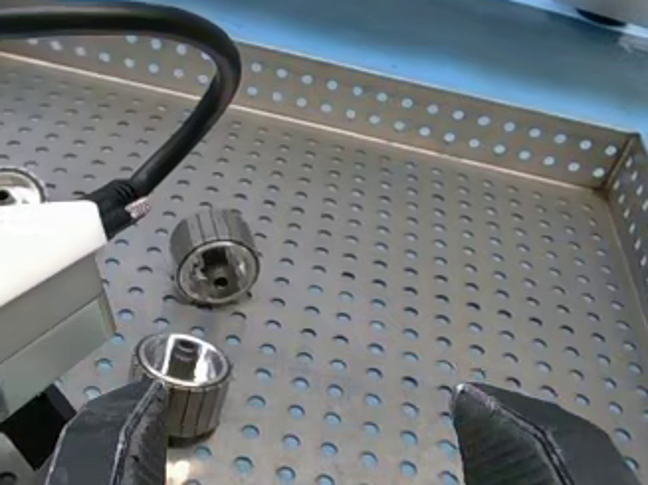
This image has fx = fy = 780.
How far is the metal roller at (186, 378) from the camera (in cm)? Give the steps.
Actual span ~ 3.9 cm
Edge pixels: (158, 334), (217, 426)
Span in pixels = sqrt((217 - 158)**2 + (426 - 334)**2) = 109 px
Distance from the camera = focal length * actual span / span in pixels = 780 * 3.9 / 109 = 27.9 cm
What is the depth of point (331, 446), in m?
0.275
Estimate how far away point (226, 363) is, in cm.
26.2
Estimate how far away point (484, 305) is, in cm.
34.4
